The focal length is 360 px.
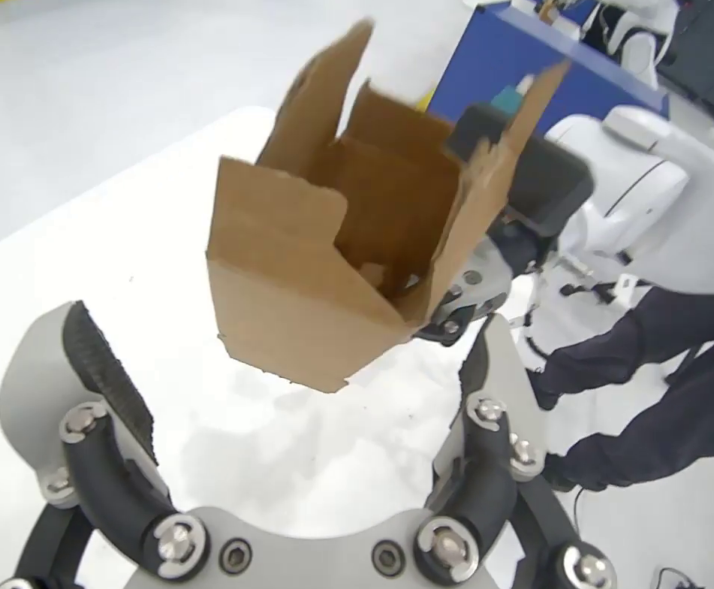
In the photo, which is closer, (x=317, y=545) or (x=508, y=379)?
(x=317, y=545)

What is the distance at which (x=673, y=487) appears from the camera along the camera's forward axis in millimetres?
1337

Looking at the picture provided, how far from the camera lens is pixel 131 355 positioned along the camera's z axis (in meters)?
0.34

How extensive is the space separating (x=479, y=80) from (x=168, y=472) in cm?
135.3

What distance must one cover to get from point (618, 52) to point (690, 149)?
2.15 m

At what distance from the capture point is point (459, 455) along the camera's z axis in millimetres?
86

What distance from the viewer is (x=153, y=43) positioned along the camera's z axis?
1.90m

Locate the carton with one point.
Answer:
(329, 263)

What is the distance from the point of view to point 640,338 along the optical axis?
0.93 meters

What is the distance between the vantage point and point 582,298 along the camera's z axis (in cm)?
180.7

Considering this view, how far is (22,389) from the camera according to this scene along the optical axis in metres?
0.07

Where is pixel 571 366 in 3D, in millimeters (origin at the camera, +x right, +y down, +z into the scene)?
(652, 221, 1160)

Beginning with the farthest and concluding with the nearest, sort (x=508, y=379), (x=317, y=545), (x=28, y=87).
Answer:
(x=28, y=87)
(x=508, y=379)
(x=317, y=545)

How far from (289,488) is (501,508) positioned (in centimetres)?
30.8

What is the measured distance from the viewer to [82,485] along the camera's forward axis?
2.39 inches

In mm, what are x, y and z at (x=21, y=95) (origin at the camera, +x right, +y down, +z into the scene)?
(-1467, -887, 1355)

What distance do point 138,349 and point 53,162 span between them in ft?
4.64

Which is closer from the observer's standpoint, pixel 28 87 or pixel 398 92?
pixel 28 87
